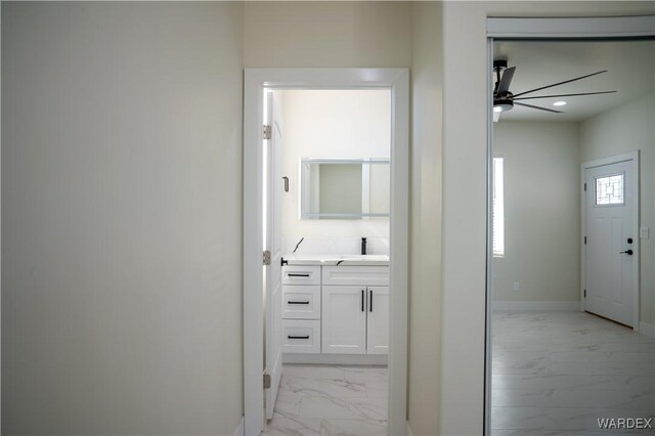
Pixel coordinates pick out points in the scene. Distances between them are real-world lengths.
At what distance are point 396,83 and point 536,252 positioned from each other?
3.88ft

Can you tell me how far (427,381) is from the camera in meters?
1.61

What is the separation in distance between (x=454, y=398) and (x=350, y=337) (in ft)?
5.42

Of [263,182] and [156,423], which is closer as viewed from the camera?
[156,423]

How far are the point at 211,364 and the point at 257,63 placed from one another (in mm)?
1655

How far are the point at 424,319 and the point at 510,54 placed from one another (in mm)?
1262

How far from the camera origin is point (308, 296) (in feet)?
9.87

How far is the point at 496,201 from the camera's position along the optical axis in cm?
147

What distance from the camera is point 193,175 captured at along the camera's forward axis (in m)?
1.41

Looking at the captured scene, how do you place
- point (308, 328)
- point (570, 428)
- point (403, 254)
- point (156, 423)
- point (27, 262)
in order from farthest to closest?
point (308, 328) → point (403, 254) → point (570, 428) → point (156, 423) → point (27, 262)

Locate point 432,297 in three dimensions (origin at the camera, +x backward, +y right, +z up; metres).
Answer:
(-1.54, 0.48, -0.36)

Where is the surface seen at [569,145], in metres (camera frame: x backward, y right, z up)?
(-1.51, 1.08, 0.32)

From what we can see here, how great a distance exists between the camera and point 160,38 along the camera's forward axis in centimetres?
114

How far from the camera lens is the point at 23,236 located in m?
0.74

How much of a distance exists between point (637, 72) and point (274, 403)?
2741mm

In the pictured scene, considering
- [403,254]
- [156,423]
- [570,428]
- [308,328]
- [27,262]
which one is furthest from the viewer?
[308,328]

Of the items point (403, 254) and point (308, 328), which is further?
point (308, 328)

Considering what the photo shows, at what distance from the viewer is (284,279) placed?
3018 mm

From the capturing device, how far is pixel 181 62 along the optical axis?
1.28 m

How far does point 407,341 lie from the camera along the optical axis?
2.01m

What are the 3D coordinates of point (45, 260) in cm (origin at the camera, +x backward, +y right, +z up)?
(-78, -65, -10)

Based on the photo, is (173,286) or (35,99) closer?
(35,99)

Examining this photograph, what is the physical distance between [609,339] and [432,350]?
2.46 ft
